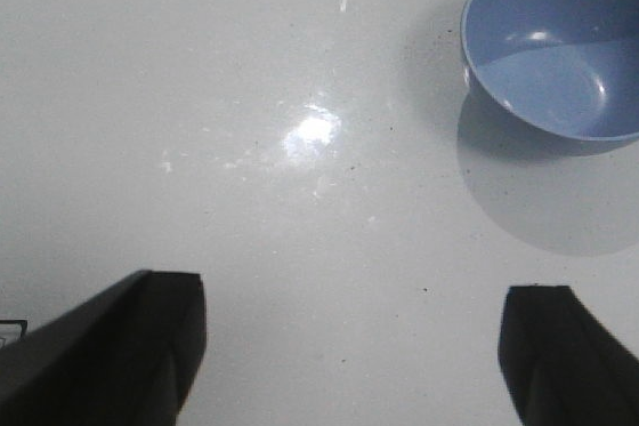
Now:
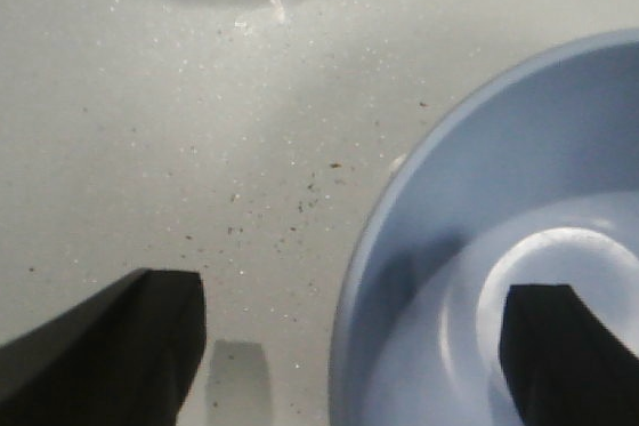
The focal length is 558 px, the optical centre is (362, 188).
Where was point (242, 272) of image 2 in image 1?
[408, 64]
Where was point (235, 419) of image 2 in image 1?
[402, 113]
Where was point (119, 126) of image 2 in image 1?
[364, 11]
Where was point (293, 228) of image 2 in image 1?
[431, 52]
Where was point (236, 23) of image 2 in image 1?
out of view
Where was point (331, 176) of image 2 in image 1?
[448, 36]
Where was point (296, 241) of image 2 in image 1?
[431, 56]
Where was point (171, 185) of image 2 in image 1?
[383, 32]
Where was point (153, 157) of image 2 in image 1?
[376, 22]
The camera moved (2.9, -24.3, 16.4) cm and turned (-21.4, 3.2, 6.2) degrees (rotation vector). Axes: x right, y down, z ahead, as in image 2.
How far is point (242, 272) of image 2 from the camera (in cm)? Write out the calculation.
Same point in image 1: (408, 64)
Lens distortion: small
Without the rotation = (408, 64) rotated by (21.4, -3.2, -6.2) degrees = (353, -190)
Disparity in y = -190 − 272 = -462 px
Pixels from centre = -190 − 188 = -378 px
Depth = (focal length × move down − pixels from centre × move ahead) ÷ disparity = (558 × (-24.3) − (-378) × 16.4) ÷ (-462) = (-13559.4 − (-6199.2)) ÷ (-462) = -7360.2 ÷ (-462) = 15.9 cm
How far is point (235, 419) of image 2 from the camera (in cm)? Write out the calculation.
Same point in image 1: (402, 113)
Lens distortion: small
Without the rotation = (402, 113) rotated by (21.4, -3.2, -6.2) degrees = (352, -124)
Disparity in y = -124 − 419 = -543 px
Pixels from centre = -124 − 188 = -312 px
Depth = (focal length × move down − pixels from centre × move ahead) ÷ disparity = (558 × (-24.3) − (-312) × 16.4) ÷ (-543) = (-13559.4 − (-5116.8)) ÷ (-543) = -8442.6 ÷ (-543) = 15.5 cm
